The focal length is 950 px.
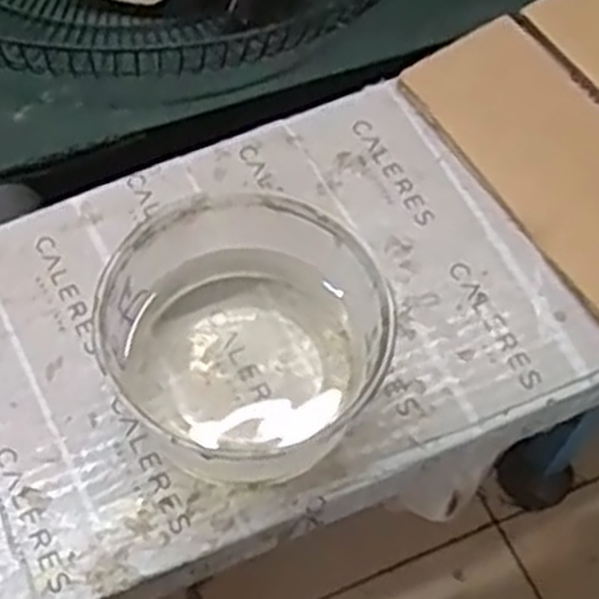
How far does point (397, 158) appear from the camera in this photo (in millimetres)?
497

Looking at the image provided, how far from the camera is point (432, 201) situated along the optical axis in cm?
48.5

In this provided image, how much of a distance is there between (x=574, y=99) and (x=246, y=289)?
0.646ft

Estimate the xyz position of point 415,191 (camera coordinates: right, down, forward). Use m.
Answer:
(0.056, -0.051, 0.487)

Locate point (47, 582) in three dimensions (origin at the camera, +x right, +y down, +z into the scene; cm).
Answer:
(-10.6, 11.8, 38.1)

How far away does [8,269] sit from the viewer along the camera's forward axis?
458 millimetres

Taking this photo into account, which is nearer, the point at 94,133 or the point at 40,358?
the point at 40,358

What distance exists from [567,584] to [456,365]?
87.5 centimetres

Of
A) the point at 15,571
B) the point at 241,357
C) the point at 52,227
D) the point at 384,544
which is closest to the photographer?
the point at 15,571

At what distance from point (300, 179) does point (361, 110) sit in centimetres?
5.4

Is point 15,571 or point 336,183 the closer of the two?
point 15,571

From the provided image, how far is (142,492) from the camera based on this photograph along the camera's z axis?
40.4 centimetres

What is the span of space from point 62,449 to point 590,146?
11.60 inches

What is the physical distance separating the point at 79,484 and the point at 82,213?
144 mm

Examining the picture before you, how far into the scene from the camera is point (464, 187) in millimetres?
489

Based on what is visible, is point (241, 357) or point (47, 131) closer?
point (241, 357)

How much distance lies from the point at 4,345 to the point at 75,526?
96 mm

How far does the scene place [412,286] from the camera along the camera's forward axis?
460 millimetres

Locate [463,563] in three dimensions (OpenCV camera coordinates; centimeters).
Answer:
(21.1, 34.0, 121.8)

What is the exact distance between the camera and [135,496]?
402 mm

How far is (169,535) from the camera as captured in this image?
1.297 feet

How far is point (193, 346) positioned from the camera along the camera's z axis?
0.428 m

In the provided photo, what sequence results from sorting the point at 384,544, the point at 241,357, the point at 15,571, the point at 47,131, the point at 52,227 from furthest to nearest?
the point at 384,544
the point at 47,131
the point at 52,227
the point at 241,357
the point at 15,571
